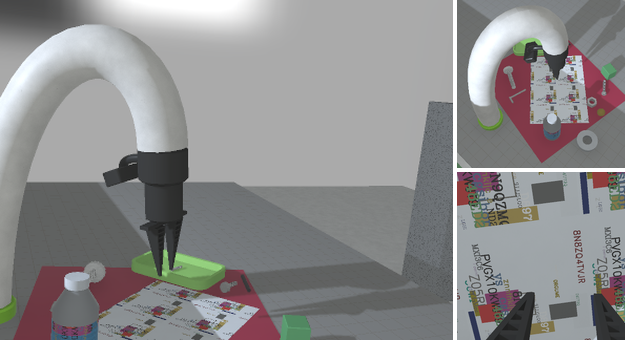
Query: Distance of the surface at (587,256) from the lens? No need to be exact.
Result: 24 centimeters
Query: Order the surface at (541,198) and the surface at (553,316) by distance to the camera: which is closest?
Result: the surface at (541,198)
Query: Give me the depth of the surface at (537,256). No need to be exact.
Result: 24 centimeters
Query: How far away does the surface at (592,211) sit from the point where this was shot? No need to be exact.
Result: 23 centimeters
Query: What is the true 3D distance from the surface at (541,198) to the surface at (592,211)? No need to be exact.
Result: 3 centimeters
